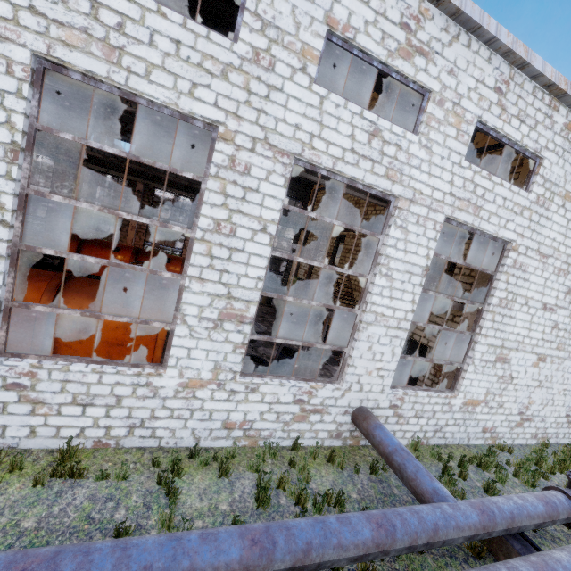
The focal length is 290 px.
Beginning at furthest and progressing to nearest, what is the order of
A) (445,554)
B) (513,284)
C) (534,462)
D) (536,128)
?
1. (534,462)
2. (513,284)
3. (536,128)
4. (445,554)

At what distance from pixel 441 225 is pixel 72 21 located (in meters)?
8.57

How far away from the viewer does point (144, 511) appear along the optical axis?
496 cm

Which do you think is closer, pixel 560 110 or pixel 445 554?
pixel 445 554

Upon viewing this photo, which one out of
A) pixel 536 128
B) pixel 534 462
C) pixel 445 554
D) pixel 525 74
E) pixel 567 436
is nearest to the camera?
pixel 445 554

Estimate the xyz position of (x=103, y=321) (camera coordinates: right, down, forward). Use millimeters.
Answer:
(-5187, 1027, 8117)

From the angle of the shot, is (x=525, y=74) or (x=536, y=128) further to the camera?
(x=536, y=128)

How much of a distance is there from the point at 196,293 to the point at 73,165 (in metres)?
20.3

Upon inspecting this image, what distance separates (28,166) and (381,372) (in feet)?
29.3

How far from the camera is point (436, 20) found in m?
6.45

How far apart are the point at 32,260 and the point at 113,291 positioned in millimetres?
11548

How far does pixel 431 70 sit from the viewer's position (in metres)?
6.66

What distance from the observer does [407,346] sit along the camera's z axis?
12898 mm

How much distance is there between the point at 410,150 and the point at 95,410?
9091 millimetres

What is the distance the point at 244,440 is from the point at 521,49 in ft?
38.9

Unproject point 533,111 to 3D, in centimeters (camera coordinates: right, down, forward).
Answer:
(689, -481, 791)

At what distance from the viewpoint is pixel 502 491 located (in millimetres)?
8031

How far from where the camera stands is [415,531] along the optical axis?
4.55 meters

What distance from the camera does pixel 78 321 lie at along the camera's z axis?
7918 mm

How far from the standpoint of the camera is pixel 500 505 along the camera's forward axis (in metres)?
5.53

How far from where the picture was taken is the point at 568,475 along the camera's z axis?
22.4 feet

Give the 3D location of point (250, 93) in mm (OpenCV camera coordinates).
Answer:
(-682, -3720, 5523)

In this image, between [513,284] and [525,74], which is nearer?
[525,74]
